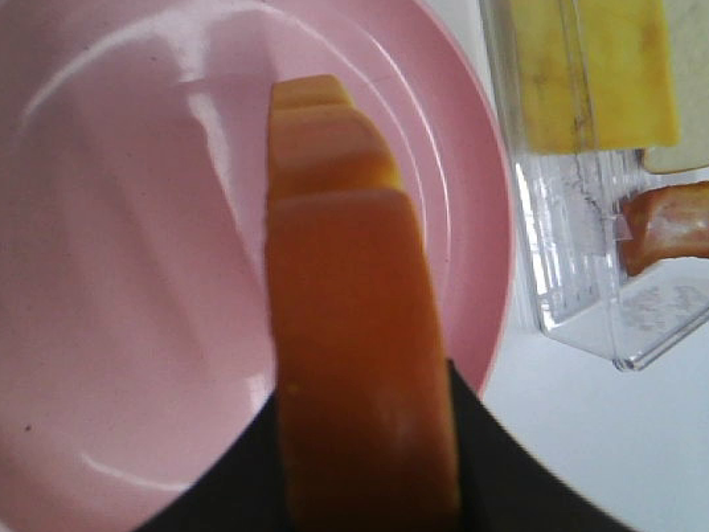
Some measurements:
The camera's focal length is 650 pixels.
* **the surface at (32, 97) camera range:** 17.8 cm.
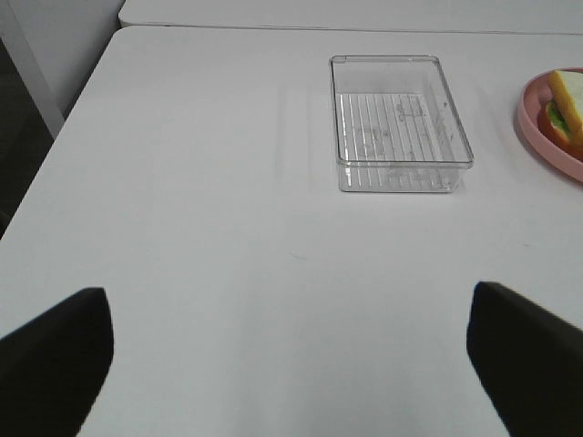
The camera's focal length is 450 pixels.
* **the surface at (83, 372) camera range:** 10.5 cm.
